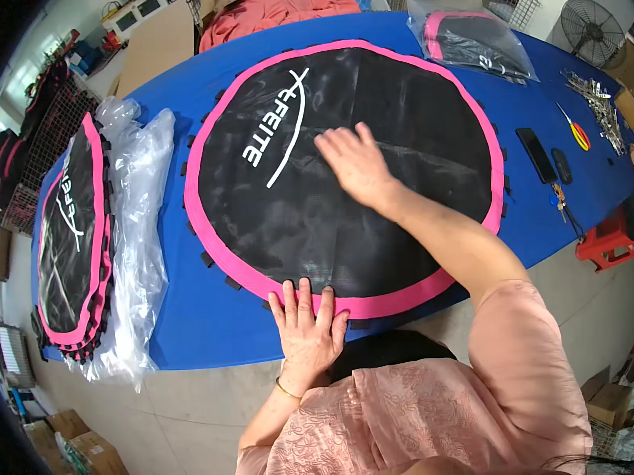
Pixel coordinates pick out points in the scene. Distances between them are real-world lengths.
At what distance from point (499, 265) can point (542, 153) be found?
482mm

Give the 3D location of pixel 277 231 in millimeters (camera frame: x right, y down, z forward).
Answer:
(-71, -11, 436)

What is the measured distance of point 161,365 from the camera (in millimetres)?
403

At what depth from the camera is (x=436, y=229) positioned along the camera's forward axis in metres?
0.313

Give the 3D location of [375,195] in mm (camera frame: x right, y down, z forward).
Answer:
(92, -68, 376)

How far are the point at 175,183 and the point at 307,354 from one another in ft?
1.498

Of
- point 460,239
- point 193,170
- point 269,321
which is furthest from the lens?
point 193,170

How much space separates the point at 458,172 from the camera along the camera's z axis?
1.378ft

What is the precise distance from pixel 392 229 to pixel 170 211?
0.470 metres

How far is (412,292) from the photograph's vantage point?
1.269 ft

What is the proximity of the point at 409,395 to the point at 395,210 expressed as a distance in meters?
0.264

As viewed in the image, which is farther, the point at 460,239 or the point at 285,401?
the point at 285,401

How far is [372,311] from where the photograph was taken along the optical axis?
387 millimetres

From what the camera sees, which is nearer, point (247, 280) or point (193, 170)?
point (247, 280)

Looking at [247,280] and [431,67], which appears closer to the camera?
[247,280]

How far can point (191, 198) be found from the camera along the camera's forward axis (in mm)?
471

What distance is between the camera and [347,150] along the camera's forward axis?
1.320ft

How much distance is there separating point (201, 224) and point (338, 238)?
0.893 ft

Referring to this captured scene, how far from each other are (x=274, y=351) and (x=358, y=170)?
0.345m

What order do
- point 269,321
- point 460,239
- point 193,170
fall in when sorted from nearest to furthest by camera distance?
point 460,239
point 269,321
point 193,170

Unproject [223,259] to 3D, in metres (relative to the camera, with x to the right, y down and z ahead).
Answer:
(-0.174, 0.041, 0.426)

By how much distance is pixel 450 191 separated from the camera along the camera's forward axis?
41.1cm

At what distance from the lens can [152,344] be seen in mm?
407
